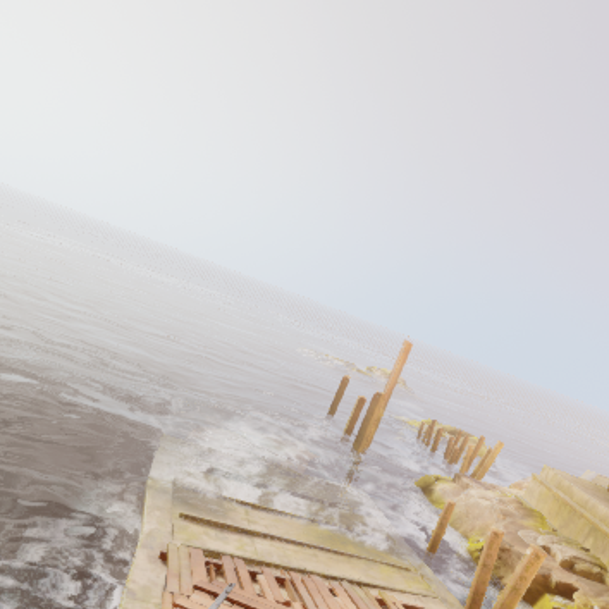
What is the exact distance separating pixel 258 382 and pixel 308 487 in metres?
19.3

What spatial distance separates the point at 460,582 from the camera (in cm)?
1430

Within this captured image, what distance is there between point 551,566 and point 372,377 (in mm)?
43636

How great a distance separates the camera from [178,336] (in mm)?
42810

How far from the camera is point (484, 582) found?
442 inches

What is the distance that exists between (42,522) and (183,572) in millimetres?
4386

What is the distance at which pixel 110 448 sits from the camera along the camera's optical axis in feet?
53.9

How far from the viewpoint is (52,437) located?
15750mm

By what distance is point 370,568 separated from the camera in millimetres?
11674

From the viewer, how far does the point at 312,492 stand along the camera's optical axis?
53.0 feet

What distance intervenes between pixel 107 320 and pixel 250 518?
28.8 meters

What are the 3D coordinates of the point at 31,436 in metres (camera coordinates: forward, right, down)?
(15.39, -7.64, 3.82)

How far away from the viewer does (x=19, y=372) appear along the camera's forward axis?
20.7 m

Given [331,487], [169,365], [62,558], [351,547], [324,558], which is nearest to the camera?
[62,558]

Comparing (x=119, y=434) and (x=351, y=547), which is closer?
(x=351, y=547)

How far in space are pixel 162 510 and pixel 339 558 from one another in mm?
4101

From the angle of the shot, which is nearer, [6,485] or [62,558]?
[62,558]

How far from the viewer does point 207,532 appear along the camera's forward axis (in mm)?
11040

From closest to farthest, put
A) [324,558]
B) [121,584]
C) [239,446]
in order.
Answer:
[121,584]
[324,558]
[239,446]

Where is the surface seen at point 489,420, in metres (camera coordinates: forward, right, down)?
(64.89, 22.65, 14.56)

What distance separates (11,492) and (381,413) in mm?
15397

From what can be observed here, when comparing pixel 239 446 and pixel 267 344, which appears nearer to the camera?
pixel 239 446

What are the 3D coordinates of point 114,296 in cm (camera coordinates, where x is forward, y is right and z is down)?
(5262, -1751, -15)
